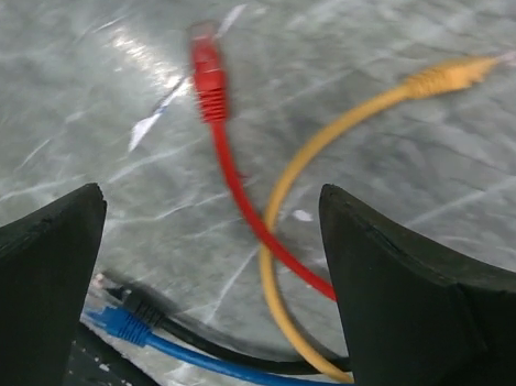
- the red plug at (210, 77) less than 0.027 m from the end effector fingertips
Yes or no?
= No
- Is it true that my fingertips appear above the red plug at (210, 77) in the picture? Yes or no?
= No
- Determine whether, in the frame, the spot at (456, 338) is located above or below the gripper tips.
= Below
